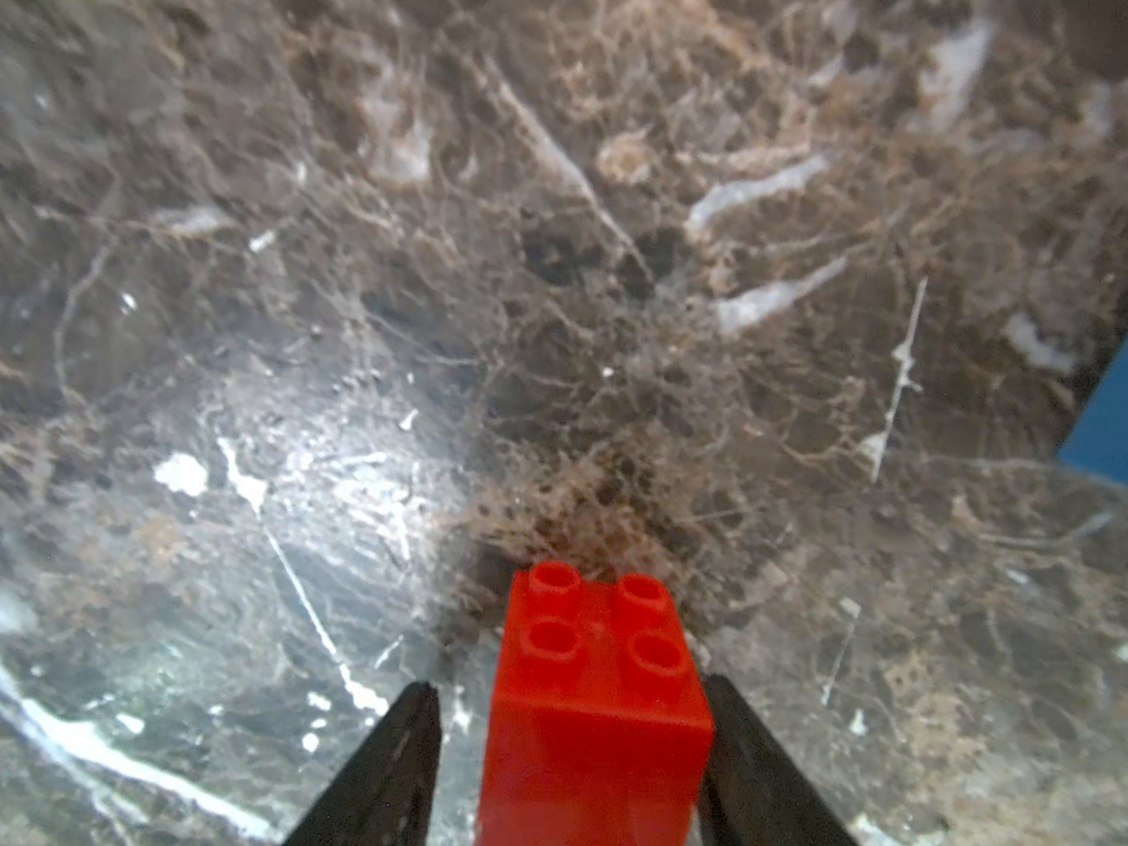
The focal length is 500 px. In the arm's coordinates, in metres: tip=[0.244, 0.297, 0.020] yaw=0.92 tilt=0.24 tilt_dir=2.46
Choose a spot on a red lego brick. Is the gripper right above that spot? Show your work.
Red lego brick: at (597, 695)
Spot straight below the gripper: (570, 705)
Gap right in the picture ≈ 0.004 m
Gap up in the picture ≈ 0.018 m
Picture right, in the arm's axes = (cos(yaw), sin(yaw)) = (cos(0.92), sin(0.92)) = (0.606, 0.796)
Picture up, in the arm's axes = (-sin(yaw), cos(yaw)) = (-0.796, 0.606)
Move = gap right × picture right + gap up × picture up = 0.004 × (0.606, 0.796) + 0.018 × (-0.796, 0.606) = (-0.012, 0.014) m
Target = tip + move = (0.244, 0.297) + (-0.012, 0.014) = (0.232, 0.311) m
Length of the move = √((-0.012)² + 0.014²) = 0.018 m
Lined up (within 0.02 m)? 0.018 < 0.02, so yes
